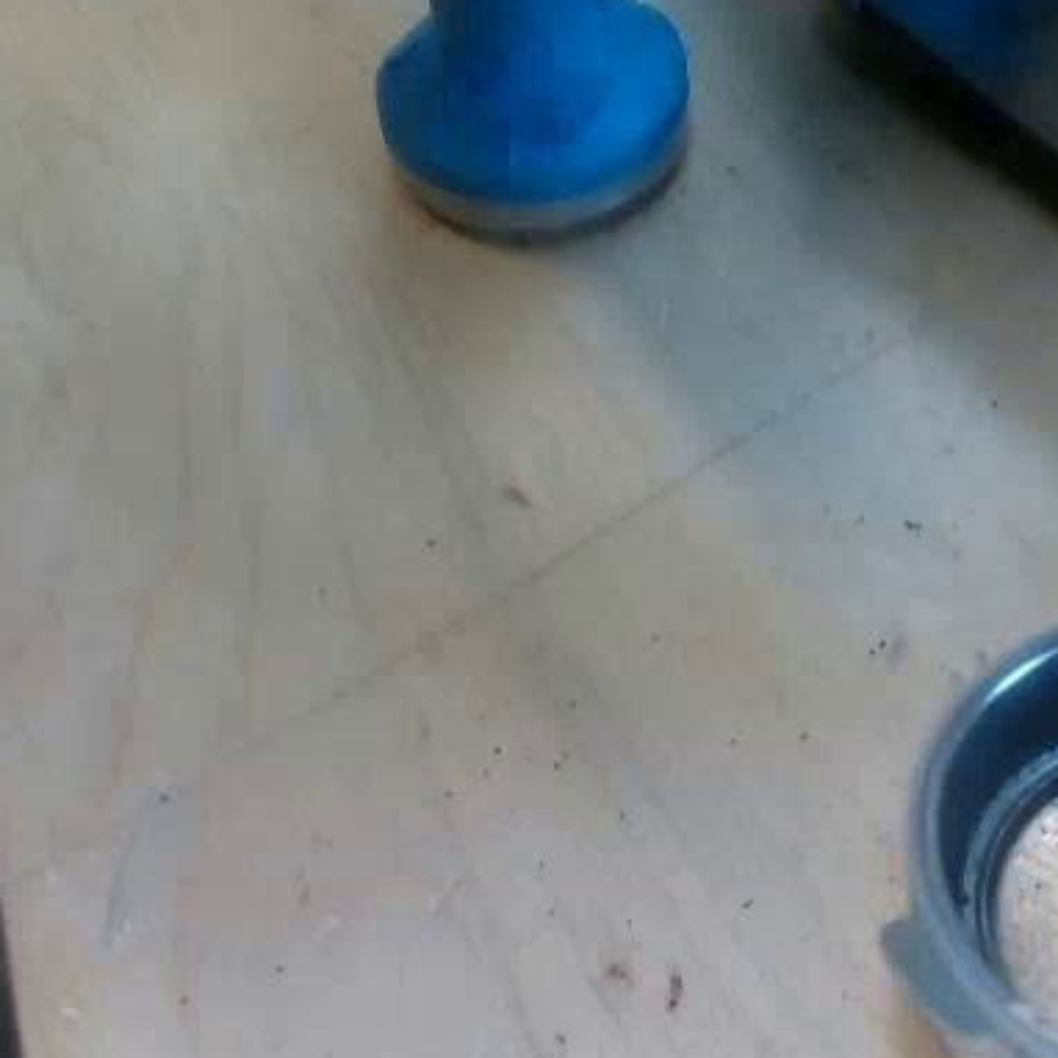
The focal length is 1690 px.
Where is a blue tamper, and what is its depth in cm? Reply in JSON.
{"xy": [530, 90], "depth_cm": 25.5}
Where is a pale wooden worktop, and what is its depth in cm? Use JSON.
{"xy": [222, 616], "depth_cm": 23.4}
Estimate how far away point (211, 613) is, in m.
0.23
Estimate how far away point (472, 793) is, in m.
0.22
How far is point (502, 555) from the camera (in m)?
0.24
